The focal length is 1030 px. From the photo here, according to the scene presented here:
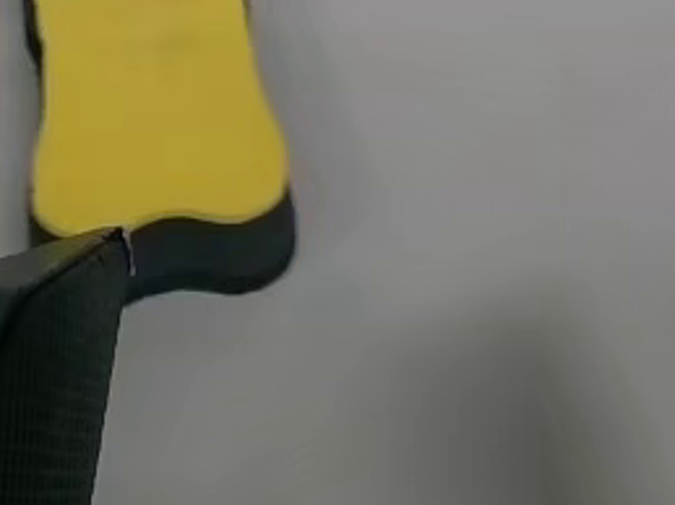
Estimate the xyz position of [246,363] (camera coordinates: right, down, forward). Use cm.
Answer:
(-1.2, 1.4, 13.4)

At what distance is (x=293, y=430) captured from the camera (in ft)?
0.423

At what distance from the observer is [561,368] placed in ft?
0.450

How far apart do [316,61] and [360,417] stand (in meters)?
0.064

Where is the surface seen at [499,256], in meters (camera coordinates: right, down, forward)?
(0.023, 0.000, 0.147)

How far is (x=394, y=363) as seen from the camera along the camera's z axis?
0.447ft

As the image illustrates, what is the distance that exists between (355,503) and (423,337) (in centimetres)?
2.6

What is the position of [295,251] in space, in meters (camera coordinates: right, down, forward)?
(-0.006, 0.000, 0.146)

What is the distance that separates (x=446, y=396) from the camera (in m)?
0.134

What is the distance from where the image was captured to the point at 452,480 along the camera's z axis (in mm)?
127

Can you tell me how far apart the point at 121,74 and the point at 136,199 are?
23 millimetres

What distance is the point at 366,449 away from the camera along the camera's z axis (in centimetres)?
12.8

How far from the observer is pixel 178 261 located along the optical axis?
136 millimetres

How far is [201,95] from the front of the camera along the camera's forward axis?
5.67 inches

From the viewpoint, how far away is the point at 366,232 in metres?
0.149
